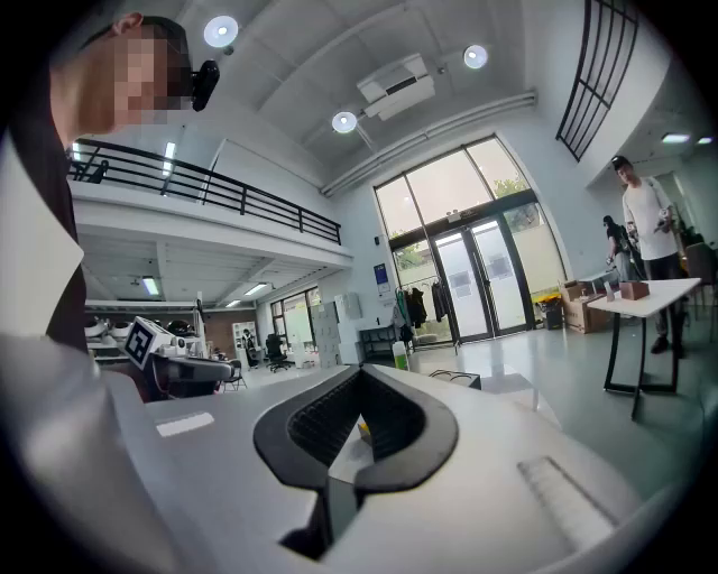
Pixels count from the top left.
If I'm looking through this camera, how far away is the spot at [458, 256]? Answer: 10.9 ft
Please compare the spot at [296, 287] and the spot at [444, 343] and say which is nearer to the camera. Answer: the spot at [444, 343]
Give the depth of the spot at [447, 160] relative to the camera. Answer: 11.4 ft
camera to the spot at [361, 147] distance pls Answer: 14.0 ft
